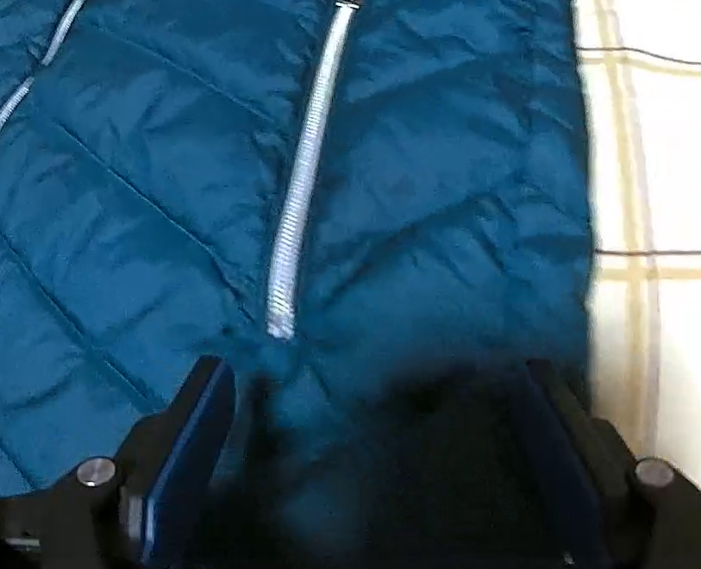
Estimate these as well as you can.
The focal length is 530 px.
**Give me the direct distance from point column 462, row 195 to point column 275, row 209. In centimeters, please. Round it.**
~6 centimetres

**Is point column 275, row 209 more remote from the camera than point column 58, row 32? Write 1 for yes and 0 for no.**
0

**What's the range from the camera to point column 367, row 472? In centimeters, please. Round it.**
~13 centimetres

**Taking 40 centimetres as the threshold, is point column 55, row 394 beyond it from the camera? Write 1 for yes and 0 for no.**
0

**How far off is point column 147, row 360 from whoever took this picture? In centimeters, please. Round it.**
~15 centimetres

